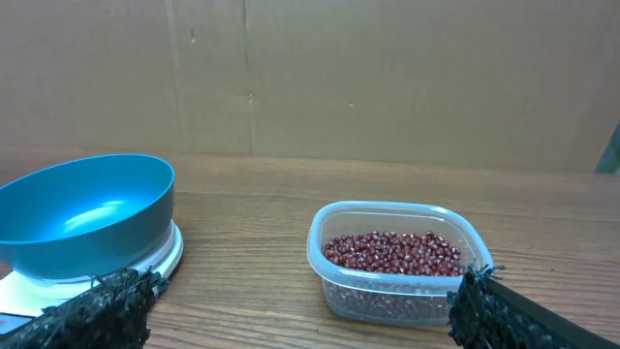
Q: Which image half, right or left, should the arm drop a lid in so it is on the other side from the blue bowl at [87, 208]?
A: right
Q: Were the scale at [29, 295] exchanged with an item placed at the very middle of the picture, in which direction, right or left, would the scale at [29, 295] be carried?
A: right
